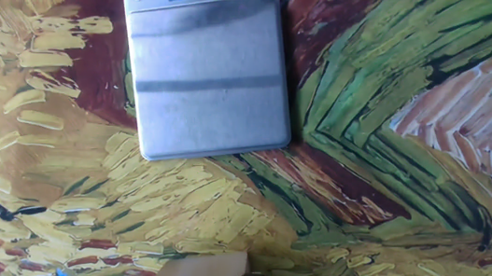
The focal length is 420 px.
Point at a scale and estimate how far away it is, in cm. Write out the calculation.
Pixel: (209, 76)
Edges: (133, 81), (284, 68)
Span in pixels = √((284 − 133)² + (81 − 68)²) = 152 px
True span ≈ 10.0 cm
Depth = focal length × true span / span in pixels = 420 × 10.0 / 152 = 27.6 cm
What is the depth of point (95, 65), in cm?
29.6
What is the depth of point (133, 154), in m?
0.29
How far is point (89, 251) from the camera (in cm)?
30.3
